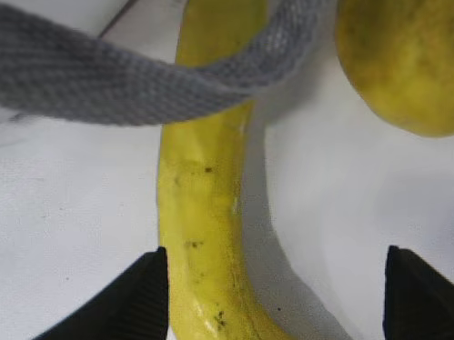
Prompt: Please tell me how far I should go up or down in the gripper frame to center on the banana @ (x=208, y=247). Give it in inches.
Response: Down: 1.0 inches.

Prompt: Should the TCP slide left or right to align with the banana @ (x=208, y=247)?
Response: Left.

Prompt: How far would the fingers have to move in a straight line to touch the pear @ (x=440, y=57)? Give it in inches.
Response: 3.5 inches.

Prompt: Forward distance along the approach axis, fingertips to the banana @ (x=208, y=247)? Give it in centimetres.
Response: 5.6 centimetres.

